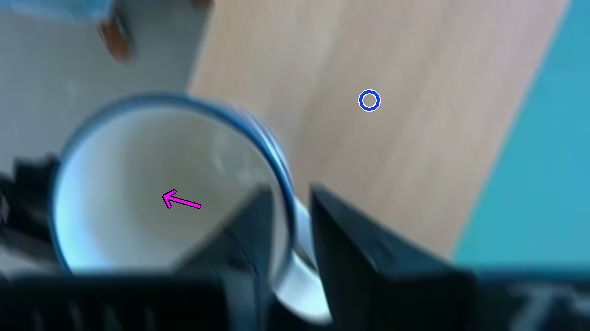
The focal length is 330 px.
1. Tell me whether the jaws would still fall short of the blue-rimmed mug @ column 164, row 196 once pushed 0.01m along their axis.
yes
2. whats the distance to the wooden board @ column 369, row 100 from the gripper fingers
0.120m
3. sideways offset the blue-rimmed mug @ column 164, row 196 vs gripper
left 0.055m
